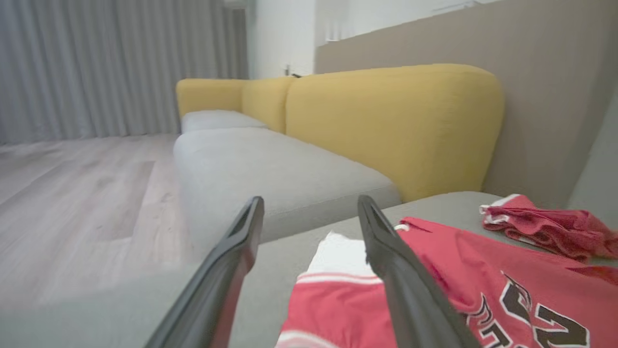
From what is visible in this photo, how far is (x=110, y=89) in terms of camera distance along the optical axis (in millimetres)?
2641

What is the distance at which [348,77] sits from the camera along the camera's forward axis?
996mm

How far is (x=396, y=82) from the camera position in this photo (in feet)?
2.501

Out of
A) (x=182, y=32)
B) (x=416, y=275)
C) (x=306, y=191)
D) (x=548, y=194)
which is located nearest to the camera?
(x=416, y=275)

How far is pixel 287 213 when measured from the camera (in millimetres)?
531

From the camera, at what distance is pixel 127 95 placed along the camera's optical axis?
2733 millimetres

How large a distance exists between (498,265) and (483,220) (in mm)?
159

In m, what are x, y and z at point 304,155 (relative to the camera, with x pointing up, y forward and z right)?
(0.101, 0.821, -0.016)

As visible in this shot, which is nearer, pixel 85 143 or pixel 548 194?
pixel 548 194

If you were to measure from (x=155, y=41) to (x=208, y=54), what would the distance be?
59.6 cm

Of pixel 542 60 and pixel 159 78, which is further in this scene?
pixel 159 78

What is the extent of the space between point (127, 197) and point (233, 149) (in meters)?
0.862

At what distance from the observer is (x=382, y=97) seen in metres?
0.803

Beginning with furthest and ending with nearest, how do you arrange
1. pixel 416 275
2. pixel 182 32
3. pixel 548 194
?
pixel 182 32 > pixel 548 194 > pixel 416 275

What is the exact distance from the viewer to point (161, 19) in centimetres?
264.3

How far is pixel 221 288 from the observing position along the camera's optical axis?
0.213 ft

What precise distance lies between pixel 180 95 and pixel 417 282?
282.9 centimetres

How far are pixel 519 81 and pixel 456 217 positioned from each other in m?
0.602

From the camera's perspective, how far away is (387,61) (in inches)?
45.07

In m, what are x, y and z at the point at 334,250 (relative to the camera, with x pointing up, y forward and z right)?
(-0.087, 0.313, 0.033)

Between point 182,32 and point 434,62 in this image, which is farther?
point 182,32

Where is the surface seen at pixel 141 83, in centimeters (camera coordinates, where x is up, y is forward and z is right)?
(121.5, 276.3, -201.4)

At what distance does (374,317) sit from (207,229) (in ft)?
1.365
